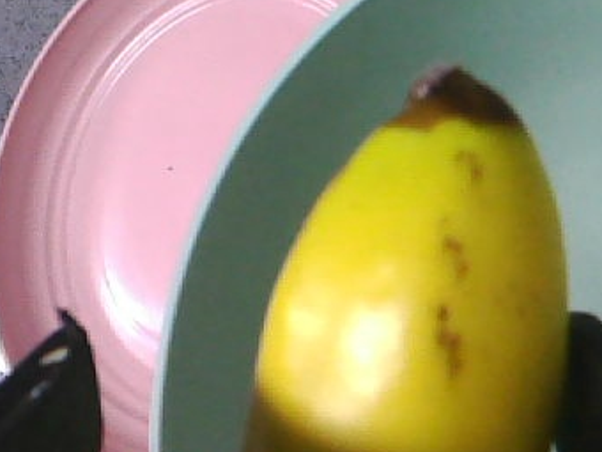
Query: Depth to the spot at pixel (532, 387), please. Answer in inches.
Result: ~3.8in
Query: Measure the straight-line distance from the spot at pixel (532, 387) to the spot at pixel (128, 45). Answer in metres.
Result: ~0.298m
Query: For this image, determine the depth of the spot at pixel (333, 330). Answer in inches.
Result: ~3.8in
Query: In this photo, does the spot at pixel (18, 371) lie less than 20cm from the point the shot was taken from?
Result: yep
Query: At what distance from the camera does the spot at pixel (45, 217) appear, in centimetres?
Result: ~35.7cm
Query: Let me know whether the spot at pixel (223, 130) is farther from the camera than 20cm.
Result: yep
